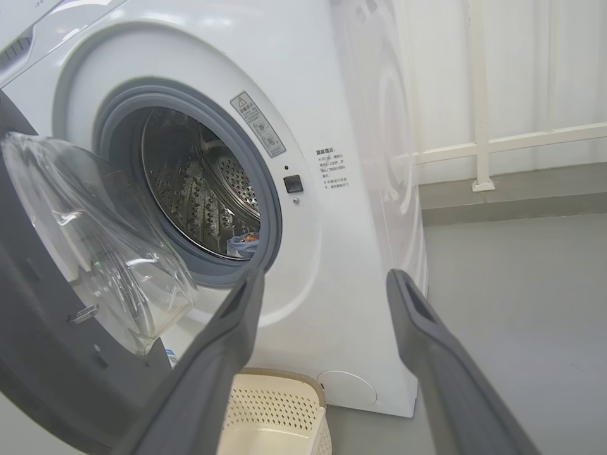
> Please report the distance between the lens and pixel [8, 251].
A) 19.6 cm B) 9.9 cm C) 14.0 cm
A
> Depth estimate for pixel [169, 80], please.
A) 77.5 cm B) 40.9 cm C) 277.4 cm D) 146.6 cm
B
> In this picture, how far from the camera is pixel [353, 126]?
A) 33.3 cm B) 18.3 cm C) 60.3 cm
A
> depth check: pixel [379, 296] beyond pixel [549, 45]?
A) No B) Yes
A
